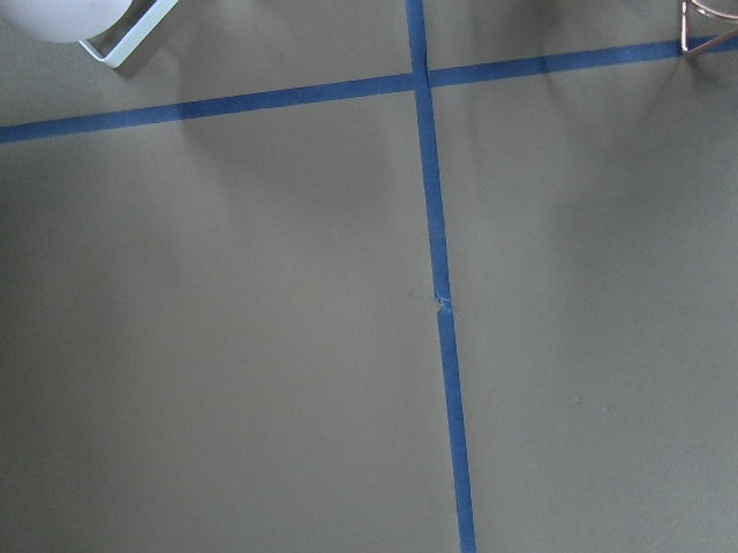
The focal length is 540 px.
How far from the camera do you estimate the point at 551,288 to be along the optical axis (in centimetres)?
33.0

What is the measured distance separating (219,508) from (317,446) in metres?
0.079

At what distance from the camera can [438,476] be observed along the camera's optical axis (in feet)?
1.135

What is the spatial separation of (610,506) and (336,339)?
0.206 metres

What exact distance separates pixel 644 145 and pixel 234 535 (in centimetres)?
35.7

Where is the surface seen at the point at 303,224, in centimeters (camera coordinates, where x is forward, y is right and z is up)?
(33.2, -4.1, 3.4)

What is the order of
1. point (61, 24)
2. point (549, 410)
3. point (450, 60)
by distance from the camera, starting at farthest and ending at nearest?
point (549, 410) > point (450, 60) > point (61, 24)

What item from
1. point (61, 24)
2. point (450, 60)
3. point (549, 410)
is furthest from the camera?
point (549, 410)

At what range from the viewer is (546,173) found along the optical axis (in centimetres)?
32.2

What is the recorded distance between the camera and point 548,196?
324mm

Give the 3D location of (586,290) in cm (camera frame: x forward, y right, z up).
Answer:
(32.9, 13.3, -0.7)

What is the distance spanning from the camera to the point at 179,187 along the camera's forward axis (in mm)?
333

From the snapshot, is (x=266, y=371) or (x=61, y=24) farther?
(x=266, y=371)

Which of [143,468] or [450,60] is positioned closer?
[450,60]

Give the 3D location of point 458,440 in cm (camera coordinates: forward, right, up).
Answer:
(34.3, 5.7, -10.3)

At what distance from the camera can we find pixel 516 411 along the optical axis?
33.9 centimetres

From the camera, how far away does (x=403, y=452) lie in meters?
0.345

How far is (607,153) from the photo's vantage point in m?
0.319

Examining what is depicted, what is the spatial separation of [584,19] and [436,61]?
0.290ft

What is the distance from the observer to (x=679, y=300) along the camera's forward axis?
1.072 ft

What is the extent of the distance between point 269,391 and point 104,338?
0.112 meters

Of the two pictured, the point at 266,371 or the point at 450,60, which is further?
the point at 266,371

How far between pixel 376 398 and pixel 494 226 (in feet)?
0.428
